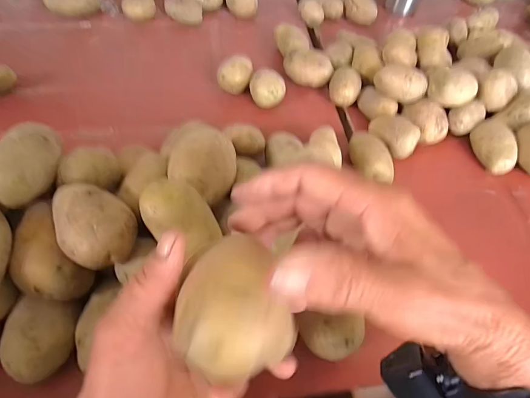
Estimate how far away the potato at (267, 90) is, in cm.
51.0
